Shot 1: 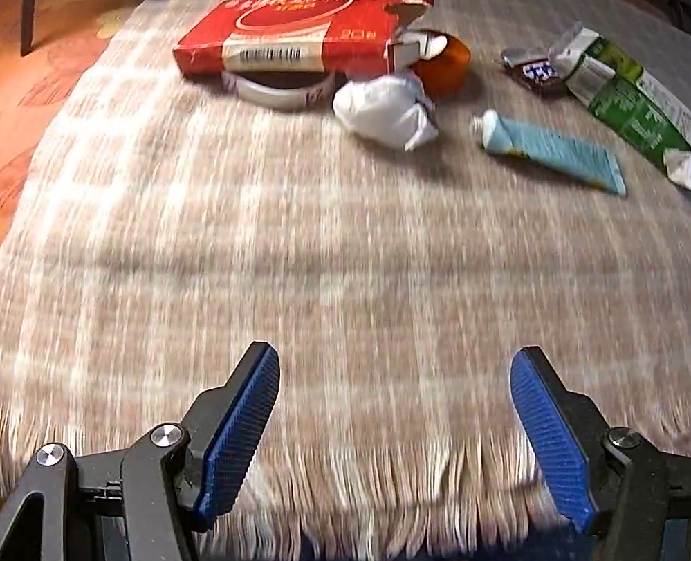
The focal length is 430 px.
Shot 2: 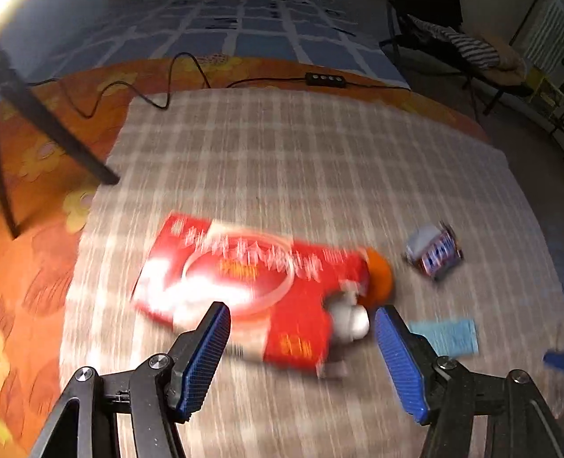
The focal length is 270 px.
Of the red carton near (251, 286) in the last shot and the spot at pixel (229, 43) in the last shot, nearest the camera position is the red carton near (251, 286) in the last shot.
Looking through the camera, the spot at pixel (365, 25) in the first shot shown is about 0.199 m away.
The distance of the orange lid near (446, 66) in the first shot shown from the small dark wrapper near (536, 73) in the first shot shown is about 0.081 m.
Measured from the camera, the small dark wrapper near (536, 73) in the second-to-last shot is 0.254 m away.
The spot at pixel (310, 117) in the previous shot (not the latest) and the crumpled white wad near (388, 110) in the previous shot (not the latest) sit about 0.051 m from each other.
